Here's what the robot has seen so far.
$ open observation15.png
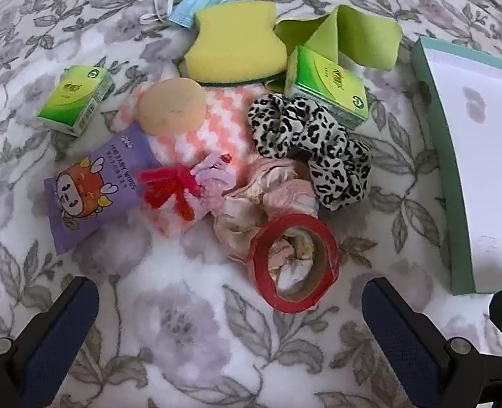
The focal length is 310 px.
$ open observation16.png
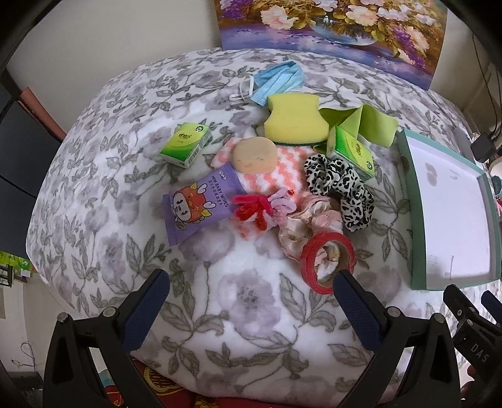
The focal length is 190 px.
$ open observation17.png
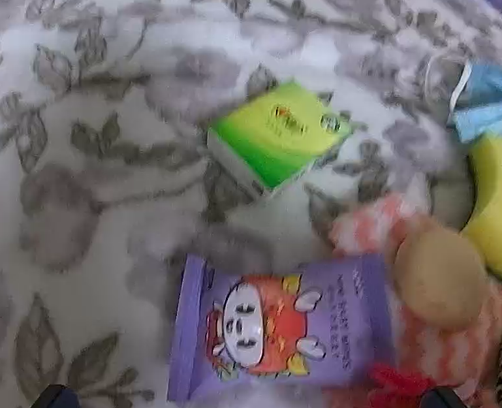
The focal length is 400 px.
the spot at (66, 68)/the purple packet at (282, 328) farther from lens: spot at (66, 68)
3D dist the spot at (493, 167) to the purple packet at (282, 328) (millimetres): 162
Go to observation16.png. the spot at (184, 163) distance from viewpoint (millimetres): 229
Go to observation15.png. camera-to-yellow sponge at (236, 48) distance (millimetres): 211
